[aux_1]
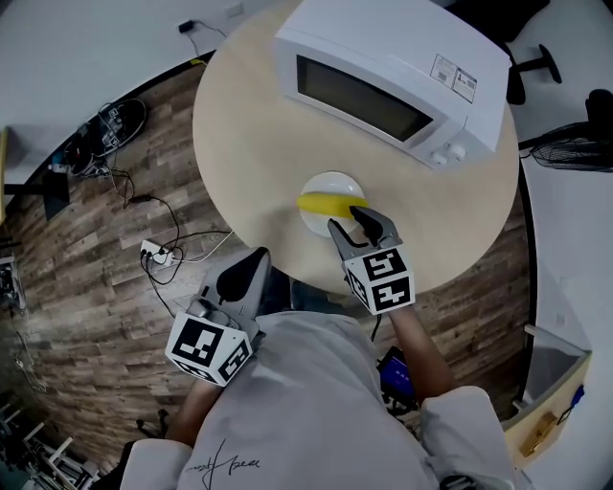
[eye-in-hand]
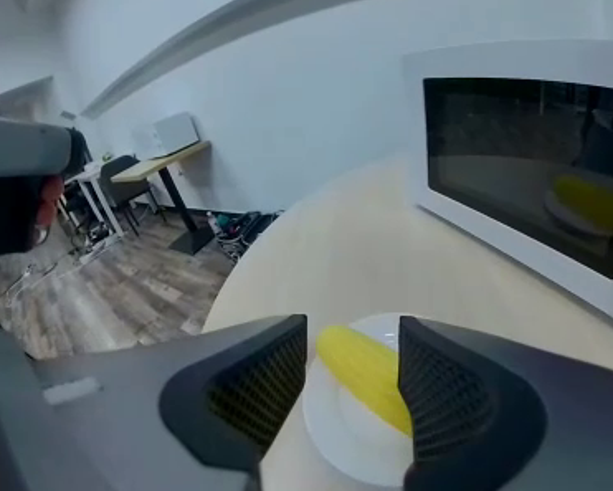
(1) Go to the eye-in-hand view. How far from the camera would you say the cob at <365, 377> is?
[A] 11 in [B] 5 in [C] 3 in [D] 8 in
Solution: [D] 8 in
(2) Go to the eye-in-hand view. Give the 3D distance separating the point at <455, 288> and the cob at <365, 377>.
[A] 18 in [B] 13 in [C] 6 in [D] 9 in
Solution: [C] 6 in
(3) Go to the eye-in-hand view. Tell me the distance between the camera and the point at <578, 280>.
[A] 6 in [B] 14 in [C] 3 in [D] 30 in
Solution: [A] 6 in
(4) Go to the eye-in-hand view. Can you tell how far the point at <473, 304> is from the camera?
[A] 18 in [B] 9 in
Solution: [B] 9 in
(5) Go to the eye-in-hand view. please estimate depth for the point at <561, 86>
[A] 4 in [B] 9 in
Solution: [A] 4 in
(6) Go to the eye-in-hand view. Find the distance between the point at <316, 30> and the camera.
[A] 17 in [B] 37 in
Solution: [B] 37 in
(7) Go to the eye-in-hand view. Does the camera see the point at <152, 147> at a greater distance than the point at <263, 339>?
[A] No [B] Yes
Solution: [B] Yes
